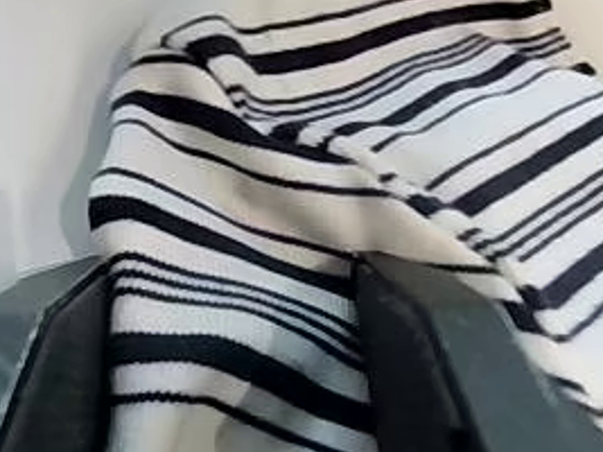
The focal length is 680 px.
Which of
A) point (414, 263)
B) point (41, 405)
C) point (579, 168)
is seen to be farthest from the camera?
point (579, 168)

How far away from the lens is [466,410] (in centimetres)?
6.5

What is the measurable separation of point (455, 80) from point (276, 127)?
3.9 cm

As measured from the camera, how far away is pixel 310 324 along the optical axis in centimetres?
9.7

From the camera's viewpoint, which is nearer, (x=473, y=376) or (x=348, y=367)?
(x=473, y=376)

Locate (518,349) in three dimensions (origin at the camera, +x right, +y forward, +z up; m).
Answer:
(0.022, 0.072, -0.013)

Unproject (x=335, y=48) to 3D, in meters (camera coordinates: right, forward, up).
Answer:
(0.006, 0.126, 0.032)

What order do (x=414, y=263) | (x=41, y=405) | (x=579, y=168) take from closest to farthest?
1. (x=41, y=405)
2. (x=414, y=263)
3. (x=579, y=168)

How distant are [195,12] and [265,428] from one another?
7.4cm

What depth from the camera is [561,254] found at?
111mm

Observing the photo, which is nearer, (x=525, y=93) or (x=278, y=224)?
(x=278, y=224)

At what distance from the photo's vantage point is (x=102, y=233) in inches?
3.72

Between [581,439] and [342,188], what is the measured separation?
1.97 inches

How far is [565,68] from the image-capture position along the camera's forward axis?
139 millimetres

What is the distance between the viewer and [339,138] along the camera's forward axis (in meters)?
0.11

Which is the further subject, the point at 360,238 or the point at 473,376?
the point at 360,238

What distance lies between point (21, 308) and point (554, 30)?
11.9cm

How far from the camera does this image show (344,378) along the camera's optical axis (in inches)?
3.78

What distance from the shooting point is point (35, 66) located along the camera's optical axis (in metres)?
0.11

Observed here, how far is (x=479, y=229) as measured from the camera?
10.9 centimetres

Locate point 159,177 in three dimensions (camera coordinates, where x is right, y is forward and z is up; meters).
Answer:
(-0.021, 0.101, 0.007)

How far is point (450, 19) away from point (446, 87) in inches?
0.66
